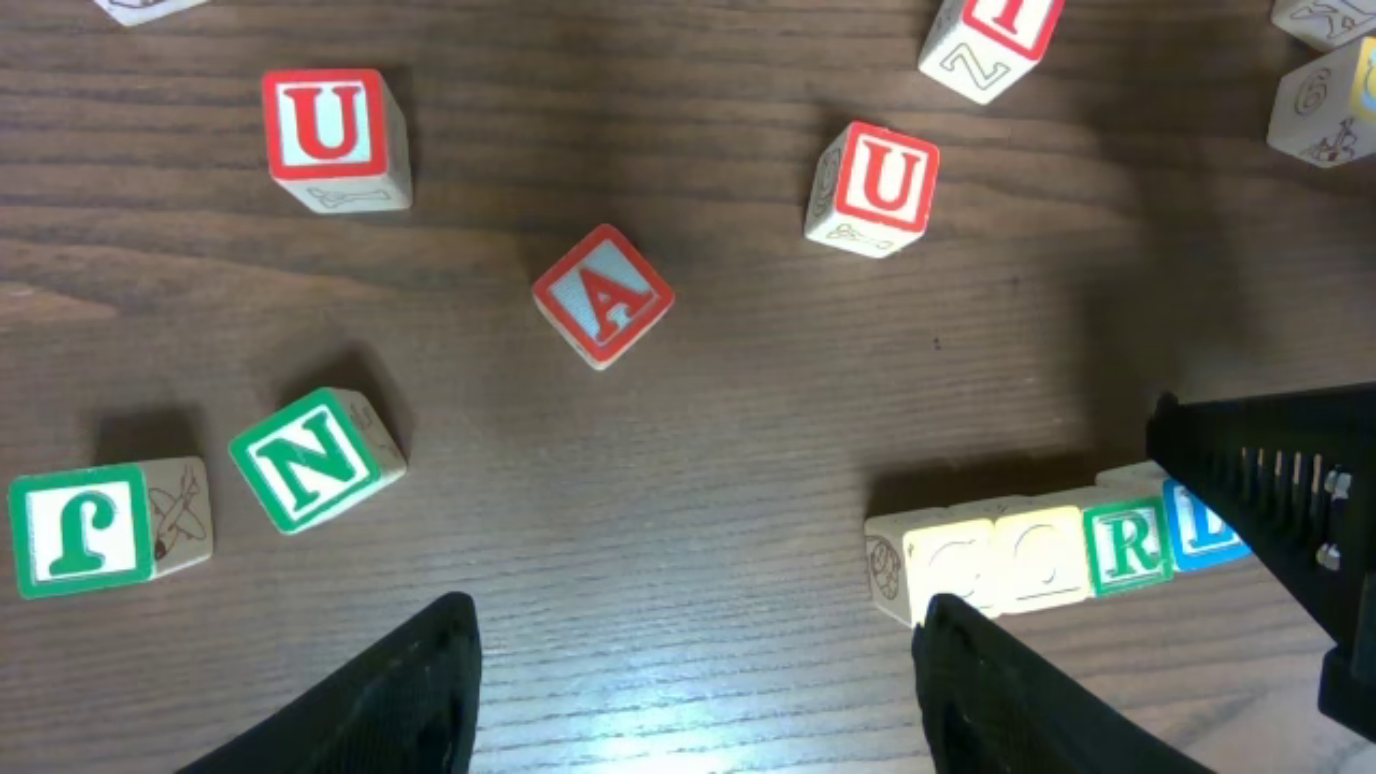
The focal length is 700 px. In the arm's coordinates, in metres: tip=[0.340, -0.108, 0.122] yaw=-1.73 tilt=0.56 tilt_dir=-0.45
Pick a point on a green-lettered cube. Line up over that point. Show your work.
Green-lettered cube: at (317, 459)
Spot straight below the gripper: (615, 526)
Offset right in the picture ≈ -0.080 m
Offset up in the picture ≈ 0.021 m
Picture right, in the arm's axes = (cos(yaw), sin(yaw)) = (cos(-1.73), sin(-1.73)) = (-0.159, -0.987)
Picture up, in the arm's axes = (-sin(yaw), cos(yaw)) = (0.987, -0.159)
Move = offset right × picture right + offset up × picture up = -0.080 × (-0.159, -0.987) + 0.021 × (0.987, -0.159) = (0.033, 0.076) m
Goal = tip + move = (0.340, -0.108) + (0.033, 0.076) = (0.373, -0.032) m
Distance to move = √(0.033² + 0.076²) = 0.083 m
Already lined up (within 0.02 m)? 0.083 ≥ 0.02, so no
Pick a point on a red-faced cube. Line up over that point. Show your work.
Red-faced cube: at (336, 121)
Spot straight below the gripper: (615, 526)
Offset right in the picture ≈ -0.080 m
Offset up in the picture ≈ 0.111 m
Picture right, in the arm's axes = (cos(yaw), sin(yaw)) = (cos(-1.73), sin(-1.73)) = (-0.159, -0.987)
Picture up, in the arm's axes = (-sin(yaw), cos(yaw)) = (0.987, -0.159)
Move = offset right × picture right + offset up × picture up = -0.080 × (-0.159, -0.987) + 0.111 × (0.987, -0.159) = (0.122, 0.061) m
Goal = tip + move = (0.340, -0.108) + (0.122, 0.061) = (0.462, -0.047) m
Distance to move = √(0.122² + 0.061²) = 0.136 m
Already lined up (within 0.02 m)? 0.136 ≥ 0.02, so no
